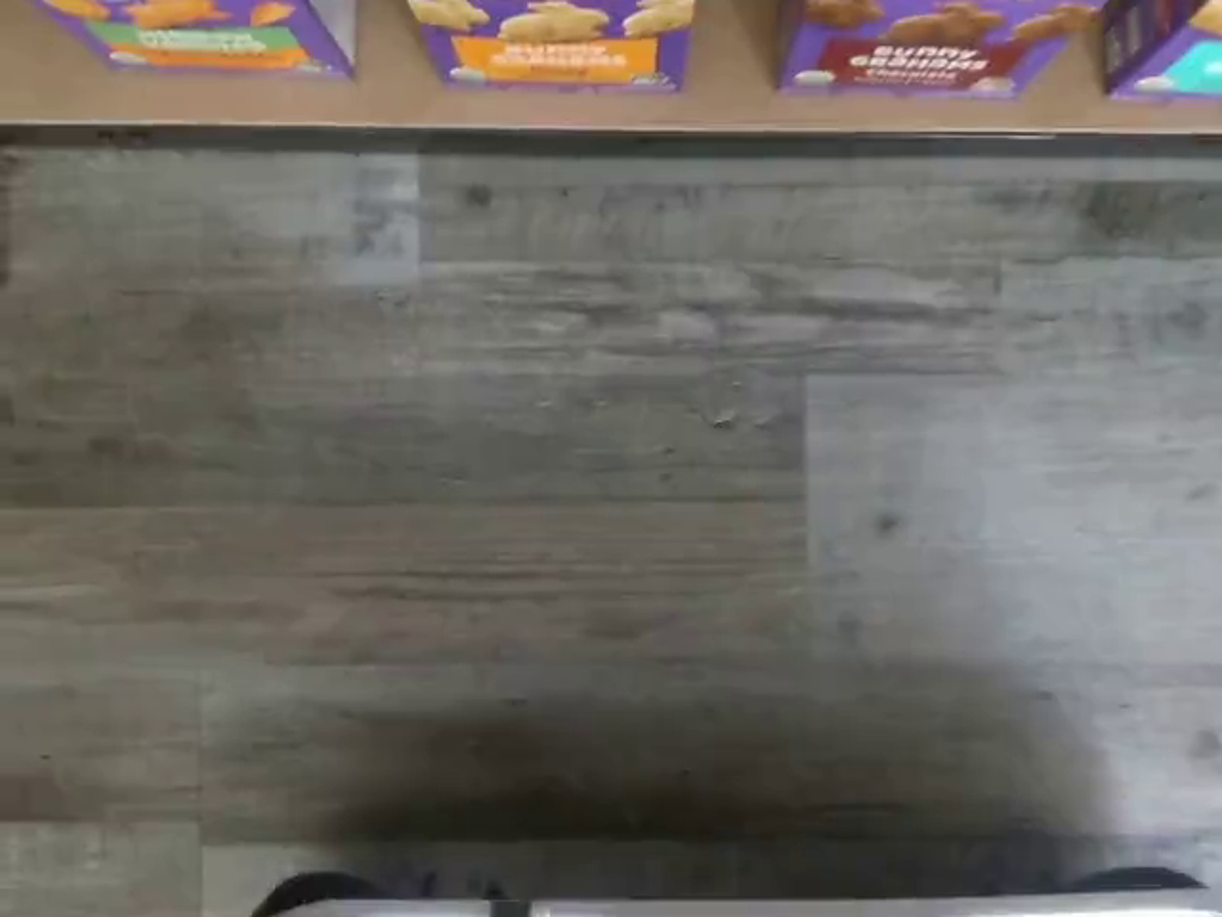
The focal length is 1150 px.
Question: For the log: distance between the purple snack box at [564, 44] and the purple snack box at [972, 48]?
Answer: 21.0 cm

